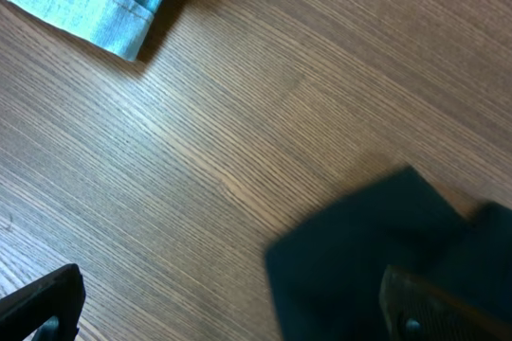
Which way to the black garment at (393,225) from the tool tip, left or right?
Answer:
Right
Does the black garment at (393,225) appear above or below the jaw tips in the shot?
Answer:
Above
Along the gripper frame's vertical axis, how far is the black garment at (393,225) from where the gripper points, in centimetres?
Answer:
Down 5.4 centimetres
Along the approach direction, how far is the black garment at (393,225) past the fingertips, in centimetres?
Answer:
10.2 centimetres
